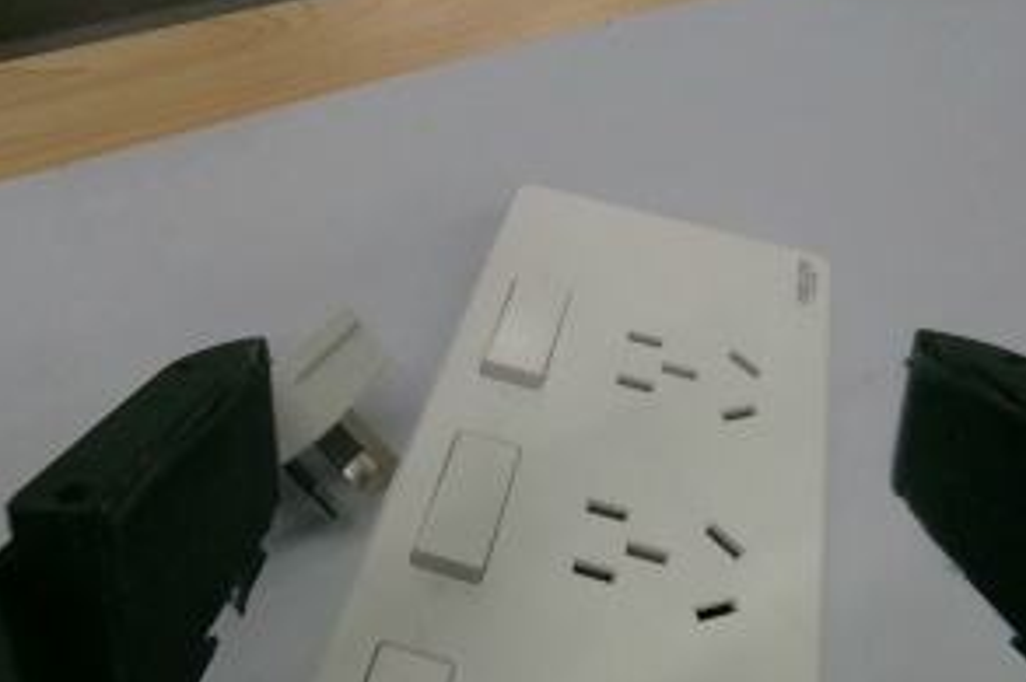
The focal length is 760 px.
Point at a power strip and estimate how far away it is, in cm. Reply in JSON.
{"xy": [583, 613], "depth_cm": 13.7}
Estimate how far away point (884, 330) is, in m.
0.215
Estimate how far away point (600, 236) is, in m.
0.195
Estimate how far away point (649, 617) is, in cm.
13.8
